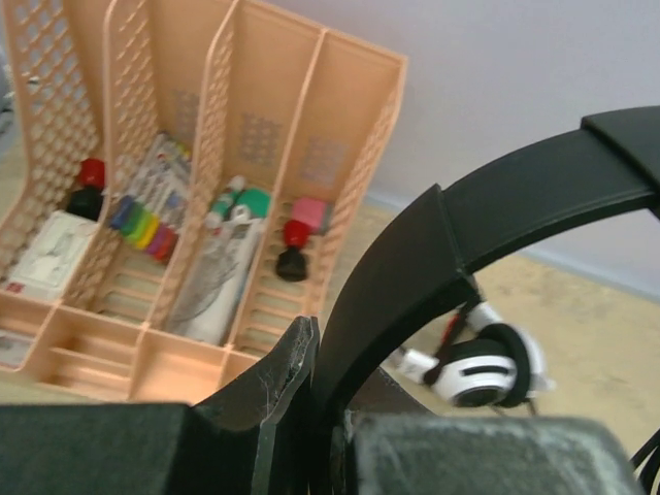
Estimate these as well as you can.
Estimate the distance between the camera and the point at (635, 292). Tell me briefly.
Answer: 0.738 meters or so.
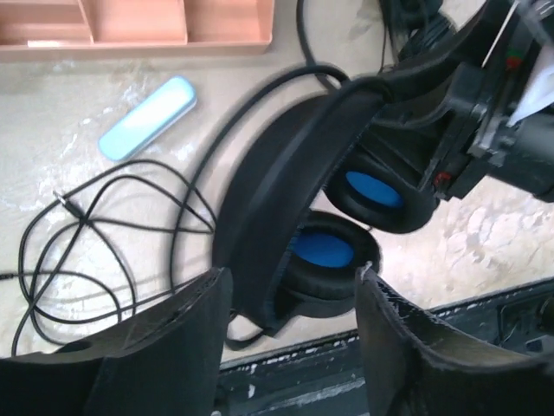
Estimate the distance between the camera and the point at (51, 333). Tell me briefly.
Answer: 0.401 meters or so.
